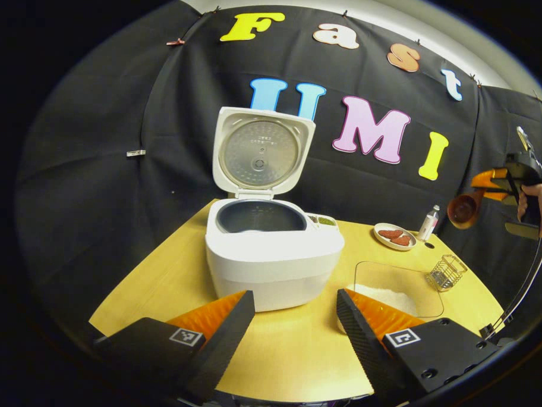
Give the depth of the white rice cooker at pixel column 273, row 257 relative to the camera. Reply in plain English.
The photo places the white rice cooker at pixel column 273, row 257 at a depth of 9.8 inches.

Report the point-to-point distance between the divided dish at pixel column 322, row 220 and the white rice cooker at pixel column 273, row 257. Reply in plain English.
As the crow flies, the divided dish at pixel column 322, row 220 to the white rice cooker at pixel column 273, row 257 is 21.5 inches.

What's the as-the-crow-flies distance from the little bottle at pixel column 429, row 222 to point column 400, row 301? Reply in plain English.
In the real scene, the little bottle at pixel column 429, row 222 and point column 400, row 301 are separated by 21.0 inches, point to point.

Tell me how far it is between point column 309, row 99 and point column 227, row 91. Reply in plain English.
The distance separating point column 309, row 99 and point column 227, row 91 is roughly 14.5 inches.

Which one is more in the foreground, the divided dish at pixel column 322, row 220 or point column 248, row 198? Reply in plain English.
Of the two, the divided dish at pixel column 322, row 220 and point column 248, row 198, the one nearest the camera is point column 248, row 198.

